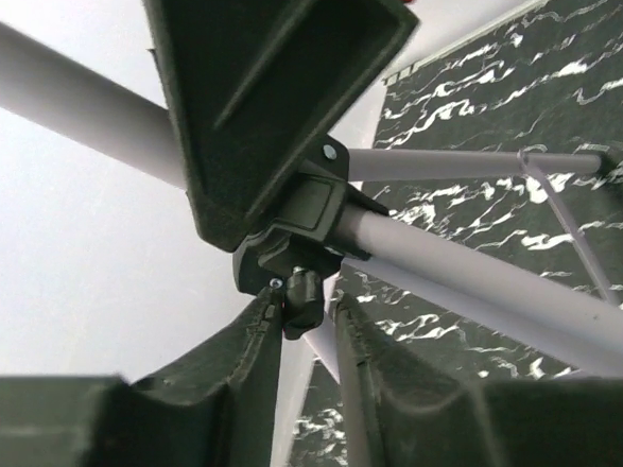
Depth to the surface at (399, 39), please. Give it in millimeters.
109 mm
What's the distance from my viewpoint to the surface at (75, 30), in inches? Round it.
20 in
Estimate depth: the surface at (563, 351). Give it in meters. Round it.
0.14 m
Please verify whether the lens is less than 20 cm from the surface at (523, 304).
yes
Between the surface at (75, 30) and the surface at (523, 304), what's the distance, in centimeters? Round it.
57 cm
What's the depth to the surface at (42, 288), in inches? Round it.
19 in
